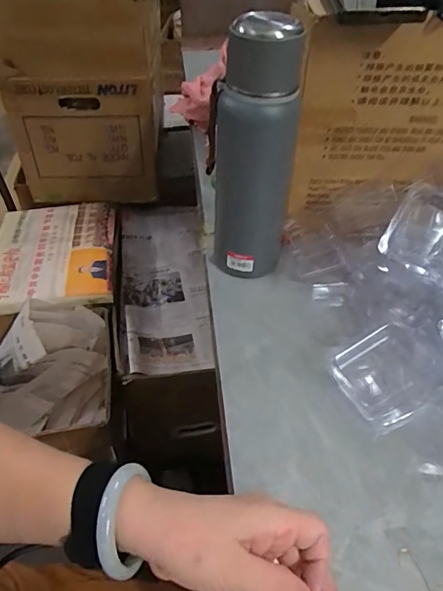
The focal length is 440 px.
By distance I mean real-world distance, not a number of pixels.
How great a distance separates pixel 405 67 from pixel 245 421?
0.39m

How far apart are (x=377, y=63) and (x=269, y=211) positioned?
18.9 centimetres

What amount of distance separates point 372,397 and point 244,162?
0.27 meters

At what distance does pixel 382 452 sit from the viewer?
0.40m

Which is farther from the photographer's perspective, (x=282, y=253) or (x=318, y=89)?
(x=282, y=253)

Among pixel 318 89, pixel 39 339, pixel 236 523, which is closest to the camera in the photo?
pixel 236 523

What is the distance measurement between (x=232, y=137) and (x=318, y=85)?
0.374ft

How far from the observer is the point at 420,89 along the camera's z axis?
469 mm

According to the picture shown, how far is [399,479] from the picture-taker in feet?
1.25

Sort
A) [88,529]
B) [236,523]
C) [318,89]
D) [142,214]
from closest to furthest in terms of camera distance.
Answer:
[236,523] → [88,529] → [318,89] → [142,214]

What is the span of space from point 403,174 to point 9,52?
0.86m

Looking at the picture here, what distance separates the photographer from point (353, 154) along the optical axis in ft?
1.73

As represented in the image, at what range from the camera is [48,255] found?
1.01m

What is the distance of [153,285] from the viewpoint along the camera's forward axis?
3.466 ft

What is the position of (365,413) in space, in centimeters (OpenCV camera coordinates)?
(13.6, 11.1, 42.5)

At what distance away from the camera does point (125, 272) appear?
108.1 centimetres

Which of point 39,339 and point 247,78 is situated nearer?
point 247,78

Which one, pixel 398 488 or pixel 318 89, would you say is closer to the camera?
pixel 398 488

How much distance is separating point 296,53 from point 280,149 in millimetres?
99

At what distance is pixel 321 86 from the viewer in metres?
0.47

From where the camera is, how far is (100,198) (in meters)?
1.18

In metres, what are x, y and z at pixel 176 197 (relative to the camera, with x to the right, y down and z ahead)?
(-0.136, -0.293, 1.309)

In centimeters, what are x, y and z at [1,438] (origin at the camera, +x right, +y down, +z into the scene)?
(-16.6, 10.8, 33.7)
